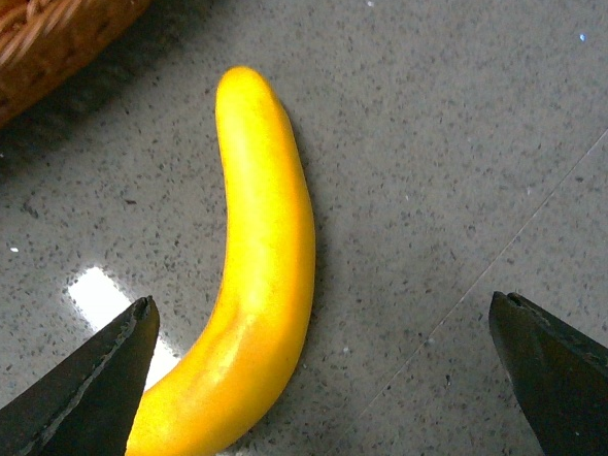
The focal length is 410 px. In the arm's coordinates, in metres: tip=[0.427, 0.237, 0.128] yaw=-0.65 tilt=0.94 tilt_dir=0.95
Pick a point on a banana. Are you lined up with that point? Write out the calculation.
Banana: at (263, 271)
Going straight down, the gripper lands at: (303, 339)
Offset right in the picture ≈ -0.015 m
Offset up in the picture ≈ 0.024 m
Picture right, in the arm's axes = (cos(yaw), sin(yaw)) = (cos(-0.65), sin(-0.65)) = (0.796, -0.605)
Picture up, in the arm's axes = (-sin(yaw), cos(yaw)) = (0.605, 0.796)
Move = offset right * picture right + offset up * picture up = -0.015 * (0.796, -0.605) + 0.024 * (0.605, 0.796) = (0.003, 0.028) m
Target = tip + move = (0.427, 0.237) + (0.003, 0.028) = (0.430, 0.265) m
Distance to move = sqrt(0.003^2 + 0.028^2) = 0.028 m
Lined up (within 0.02 m)? 0.028 >= 0.02, so no
